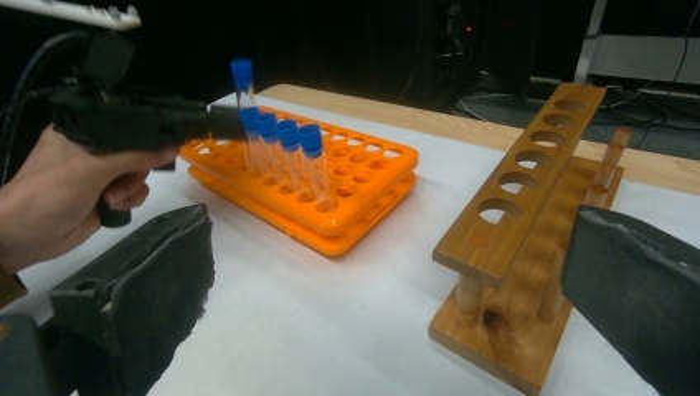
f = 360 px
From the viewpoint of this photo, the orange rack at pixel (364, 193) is 28.6 cm away.
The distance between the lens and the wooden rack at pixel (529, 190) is 21.3 cm.
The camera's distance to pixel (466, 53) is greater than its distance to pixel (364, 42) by 37.2 cm.
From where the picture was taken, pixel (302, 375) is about 22.5 cm away.
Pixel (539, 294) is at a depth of 23.2 cm.
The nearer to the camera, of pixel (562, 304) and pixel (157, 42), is pixel (562, 304).
